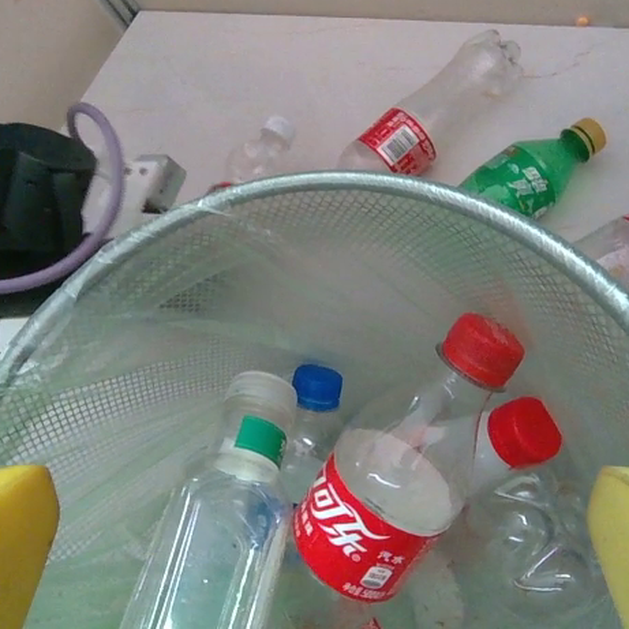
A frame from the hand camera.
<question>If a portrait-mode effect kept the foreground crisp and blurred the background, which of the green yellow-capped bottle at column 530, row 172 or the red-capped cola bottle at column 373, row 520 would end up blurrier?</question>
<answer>The green yellow-capped bottle.</answer>
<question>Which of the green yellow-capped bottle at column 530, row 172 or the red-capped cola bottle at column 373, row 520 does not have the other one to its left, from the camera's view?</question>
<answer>The red-capped cola bottle.</answer>
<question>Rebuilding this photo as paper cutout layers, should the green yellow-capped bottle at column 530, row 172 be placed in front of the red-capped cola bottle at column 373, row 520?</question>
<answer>No.</answer>
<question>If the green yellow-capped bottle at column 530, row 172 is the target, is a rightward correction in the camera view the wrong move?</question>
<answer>No.</answer>
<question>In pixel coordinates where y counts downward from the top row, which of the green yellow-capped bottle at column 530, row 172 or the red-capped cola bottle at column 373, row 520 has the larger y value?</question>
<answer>The red-capped cola bottle.</answer>
